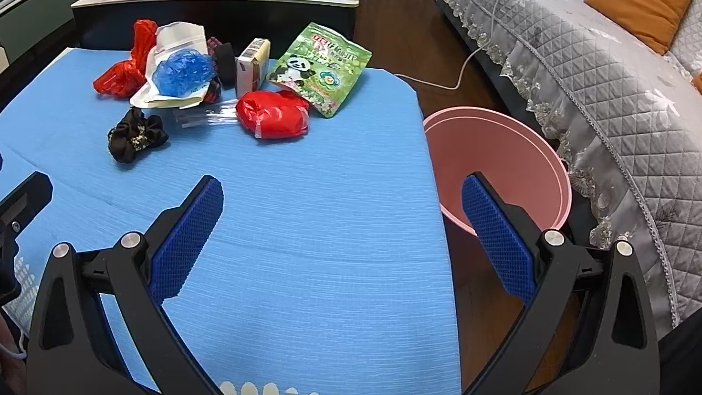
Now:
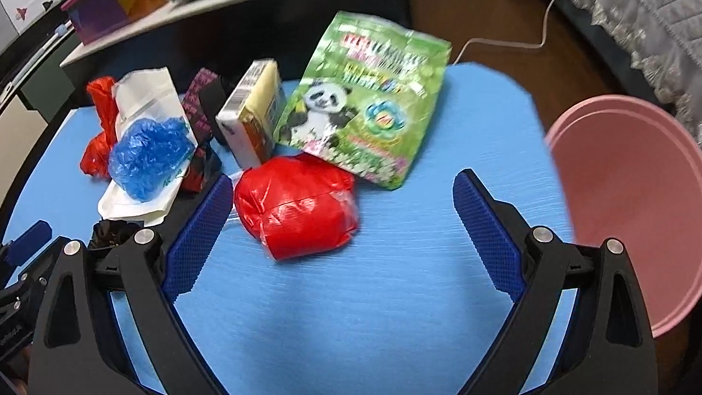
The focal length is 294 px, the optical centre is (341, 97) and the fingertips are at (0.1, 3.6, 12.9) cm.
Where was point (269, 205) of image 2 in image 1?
[263, 106]
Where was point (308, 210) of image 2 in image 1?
[284, 111]
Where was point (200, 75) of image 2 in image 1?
[211, 40]
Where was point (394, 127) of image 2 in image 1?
[333, 84]
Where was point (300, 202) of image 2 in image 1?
[280, 107]
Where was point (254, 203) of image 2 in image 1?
[254, 104]
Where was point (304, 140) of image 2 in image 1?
[285, 80]
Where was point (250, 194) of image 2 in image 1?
[252, 99]
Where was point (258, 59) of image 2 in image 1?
[258, 37]
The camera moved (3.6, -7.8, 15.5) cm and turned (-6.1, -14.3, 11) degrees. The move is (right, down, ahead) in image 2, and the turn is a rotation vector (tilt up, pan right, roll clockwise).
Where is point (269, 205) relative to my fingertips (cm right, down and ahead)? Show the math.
In image 1: (263, 106)
Lens distortion: small
With the camera's turn undone = (263, 106) rotated by (6.1, 14.3, -11) degrees = (338, 82)
Parallax in y = 82 - 205 = -123 px
Pixels from centre = 82 - 97 = -15 px
Depth = (focal length × move down - pixels from centre × move ahead) / parallax = (294 × (-7.8) - (-15) × 15.5) / (-123) = (-2293.2 - (-232.5)) / (-123) = -2060.7 / (-123) = 16.8 cm
Right of the camera ≈ -4.4 cm
Down from the camera ≈ 6.5 cm
Offset = (right, down, depth) - fingertips = (-4.4, 6.5, 16.8) - (0.1, 3.6, 12.9) = (-4.5, 2.9, 3.9) cm
Between the fingers? no
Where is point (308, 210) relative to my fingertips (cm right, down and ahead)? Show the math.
In image 1: (284, 111)
Lens distortion: small
With the camera's turn undone = (284, 111) rotated by (6.1, 14.3, -11) degrees = (358, 83)
Parallax in y = 83 - 210 = -127 px
Pixels from centre = 83 - 97 = -14 px
Depth = (focal length × move down - pixels from centre × move ahead) / parallax = (294 × (-7.8) - (-14) × 15.5) / (-127) = (-2293.2 - (-217)) / (-127) = -2076.2 / (-127) = 16.3 cm
Right of the camera ≈ -2.0 cm
Down from the camera ≈ 6.6 cm
Offset = (right, down, depth) - fingertips = (-2.0, 6.6, 16.3) - (0.1, 3.6, 12.9) = (-2.1, 3.0, 3.4) cm
Between the fingers? no
